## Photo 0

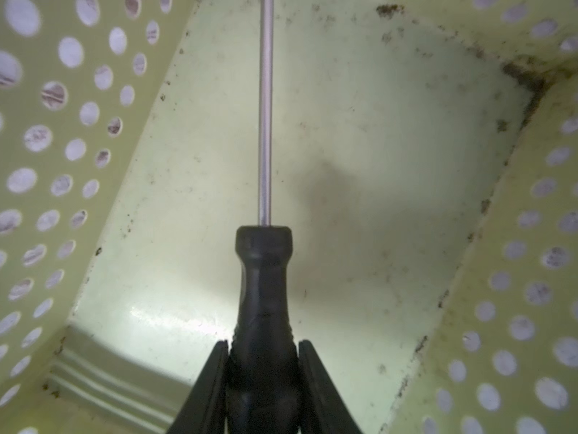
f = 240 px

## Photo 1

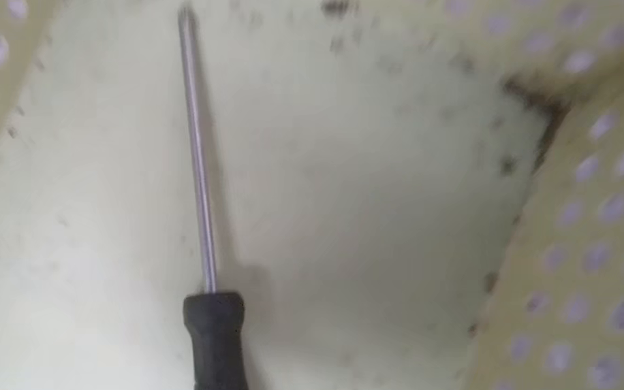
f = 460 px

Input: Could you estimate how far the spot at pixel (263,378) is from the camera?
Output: I'd say 6 inches.
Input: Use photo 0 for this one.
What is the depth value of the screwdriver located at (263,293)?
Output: 3 inches.
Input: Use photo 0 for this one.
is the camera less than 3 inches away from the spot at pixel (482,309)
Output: No.
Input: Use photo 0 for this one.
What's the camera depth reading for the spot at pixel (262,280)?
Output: The spot at pixel (262,280) sits about 3 inches away.
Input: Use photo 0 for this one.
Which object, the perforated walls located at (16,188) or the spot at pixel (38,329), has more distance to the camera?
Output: The spot at pixel (38,329), by depth.
